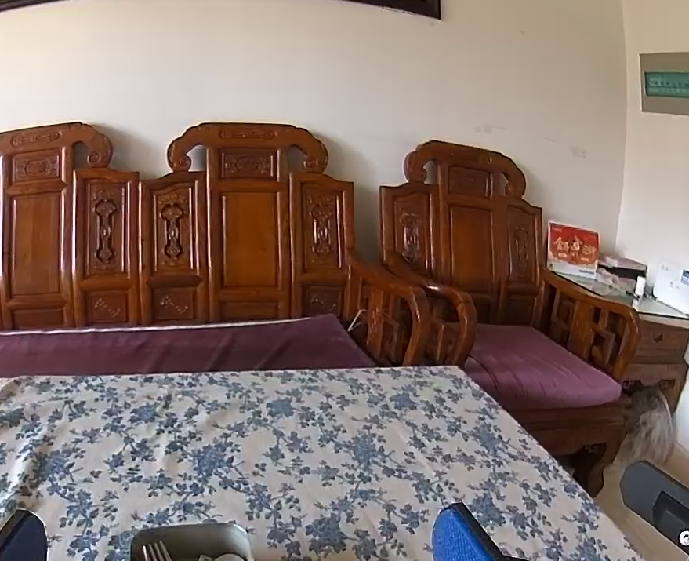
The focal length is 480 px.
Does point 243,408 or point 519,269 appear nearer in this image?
point 243,408

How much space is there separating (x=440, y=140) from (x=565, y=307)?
0.759m

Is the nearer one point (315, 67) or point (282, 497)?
point (282, 497)

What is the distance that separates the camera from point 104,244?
1.407 metres

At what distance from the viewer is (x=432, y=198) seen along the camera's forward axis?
5.663ft

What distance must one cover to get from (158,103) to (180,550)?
4.679 feet

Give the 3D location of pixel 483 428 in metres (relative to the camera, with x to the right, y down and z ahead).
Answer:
(0.255, 0.250, 0.809)

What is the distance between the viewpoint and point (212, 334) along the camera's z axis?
138.4 centimetres

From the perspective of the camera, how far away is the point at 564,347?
1.664m

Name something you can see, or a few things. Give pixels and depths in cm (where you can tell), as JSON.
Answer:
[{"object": "side cabinet", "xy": [665, 322]}, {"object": "floral tablecloth", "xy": [320, 471], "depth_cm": 63.5}]

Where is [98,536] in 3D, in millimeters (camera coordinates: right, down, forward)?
(-276, 289, 441)

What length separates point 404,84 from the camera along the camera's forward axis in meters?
1.669

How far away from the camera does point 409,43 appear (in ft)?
5.382

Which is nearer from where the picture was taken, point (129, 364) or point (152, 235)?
point (129, 364)

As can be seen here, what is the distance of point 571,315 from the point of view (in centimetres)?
166.2

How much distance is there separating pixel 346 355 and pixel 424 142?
869mm

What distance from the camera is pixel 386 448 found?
71.3 cm

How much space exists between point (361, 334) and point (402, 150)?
0.713 m
